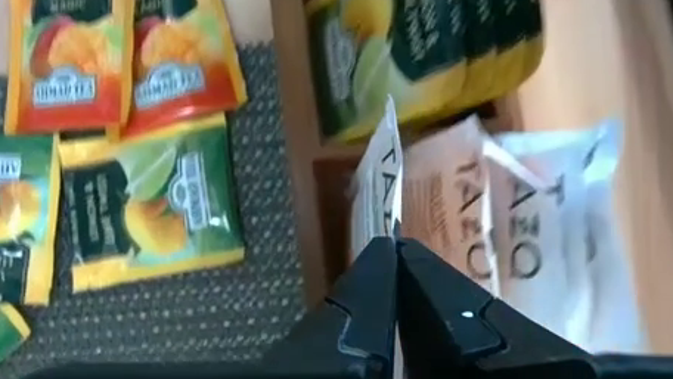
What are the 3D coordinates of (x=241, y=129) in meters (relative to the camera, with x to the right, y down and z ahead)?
(-0.042, -0.027, 0.217)

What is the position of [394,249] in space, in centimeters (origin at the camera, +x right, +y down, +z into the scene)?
(1.2, 1.2, 9.8)

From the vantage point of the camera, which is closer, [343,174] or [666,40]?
[343,174]

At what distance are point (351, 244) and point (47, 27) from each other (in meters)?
0.178

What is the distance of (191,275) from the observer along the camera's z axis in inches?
8.32

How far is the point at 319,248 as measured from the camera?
15.9 cm

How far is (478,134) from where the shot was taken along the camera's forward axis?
131mm

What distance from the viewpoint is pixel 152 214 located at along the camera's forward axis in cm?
21.2

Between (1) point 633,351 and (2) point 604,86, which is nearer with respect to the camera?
(1) point 633,351

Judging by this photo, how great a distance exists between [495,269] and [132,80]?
6.89 inches

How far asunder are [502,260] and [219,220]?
0.124 metres

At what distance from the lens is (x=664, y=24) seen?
0.201 metres

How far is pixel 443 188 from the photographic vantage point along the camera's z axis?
14.2 cm

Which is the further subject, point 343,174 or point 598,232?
point 343,174

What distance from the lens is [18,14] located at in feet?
0.756

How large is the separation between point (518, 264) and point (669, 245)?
10.9cm

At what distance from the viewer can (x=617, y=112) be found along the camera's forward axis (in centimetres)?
20.0
